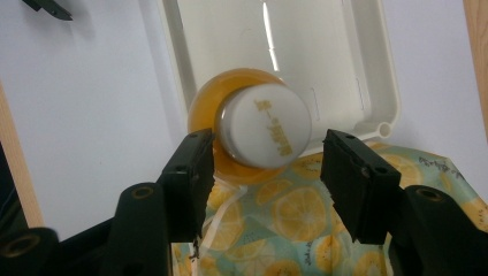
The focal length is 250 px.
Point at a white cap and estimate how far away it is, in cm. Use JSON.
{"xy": [265, 123], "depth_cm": 10.1}
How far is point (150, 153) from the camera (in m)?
0.24
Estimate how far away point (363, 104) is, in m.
0.27
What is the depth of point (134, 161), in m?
0.23
